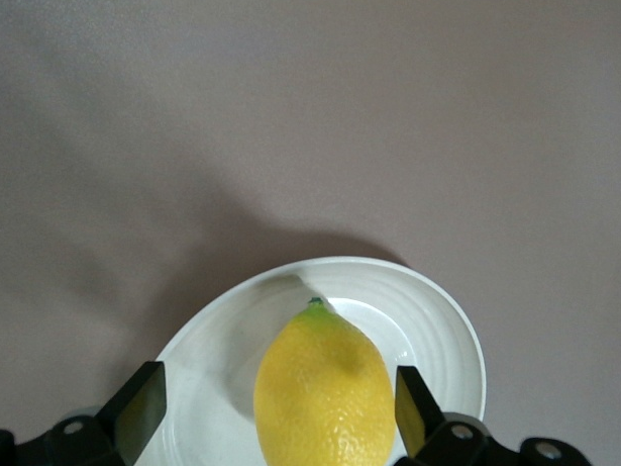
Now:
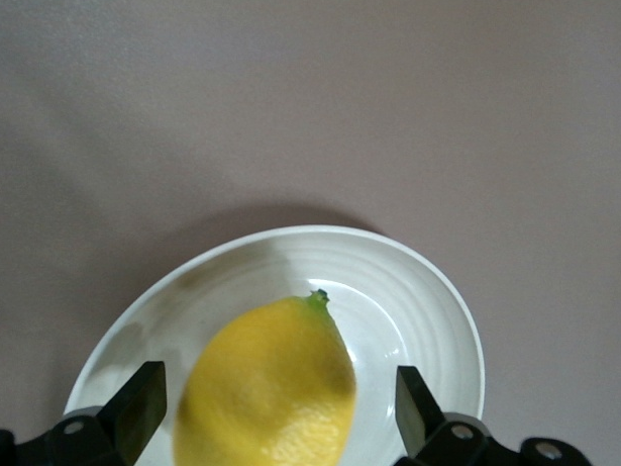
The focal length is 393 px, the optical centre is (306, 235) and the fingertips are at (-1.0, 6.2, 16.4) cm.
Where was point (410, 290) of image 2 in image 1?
[422, 310]
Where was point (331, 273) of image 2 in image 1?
[354, 293]
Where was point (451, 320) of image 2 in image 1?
[458, 338]
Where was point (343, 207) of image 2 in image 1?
[366, 234]
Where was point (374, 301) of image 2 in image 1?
[390, 318]
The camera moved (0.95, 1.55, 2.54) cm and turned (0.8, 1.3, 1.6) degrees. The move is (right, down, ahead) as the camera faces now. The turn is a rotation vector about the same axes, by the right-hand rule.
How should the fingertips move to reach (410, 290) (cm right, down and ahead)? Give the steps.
In image 1: (422, 310)
Lens distortion: small
Corrected for the turn = (422, 310) rotated by (-0.8, -1.3, -1.6) degrees = (415, 312)
Parallax in y = 312 - 290 = 22 px
Pixels from centre = 312 - 235 = 77 px
Depth = (focal length * move down - pixels from centre * move ahead) / parallax = (393 * 1.55 - 77 * 2.54) / 22 = (609.15 - 195.58) / 22 = 413.57 / 22 = 18.8 cm
Right of the camera = (x - centre x) * depth / focal length = (410 - 306) * 18.8 / 393 = 5.0 cm
Down from the camera = (y - centre y) * depth / focal length = (290 - 235) * 18.8 / 393 = 2.6 cm
From the fingertips = (right, down, depth) - fingertips = (5.0, 2.6, 18.8) - (-1.0, 6.2, 16.4) = (6.0, -3.6, 2.4) cm
Is that point where the fingertips would close? no
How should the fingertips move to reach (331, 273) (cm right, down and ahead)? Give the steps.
In image 1: (354, 293)
Lens distortion: small
Corrected for the turn = (354, 293) rotated by (-0.8, -1.3, -1.6) degrees = (347, 297)
Parallax in y = 297 - 273 = 24 px
Pixels from centre = 297 - 235 = 62 px
Depth = (focal length * move down - pixels from centre * move ahead) / parallax = (393 * 1.55 - 62 * 2.54) / 24 = (609.15 - 157.48) / 24 = 451.67 / 24 = 18.8 cm
Right of the camera = (x - centre x) * depth / focal length = (331 - 306) * 18.8 / 393 = 1.2 cm
Down from the camera = (y - centre y) * depth / focal length = (273 - 235) * 18.8 / 393 = 1.8 cm
From the fingertips = (right, down, depth) - fingertips = (1.2, 1.8, 18.8) - (-1.0, 6.2, 16.4) = (2.2, -4.4, 2.4) cm
Is that point where the fingertips would close? no
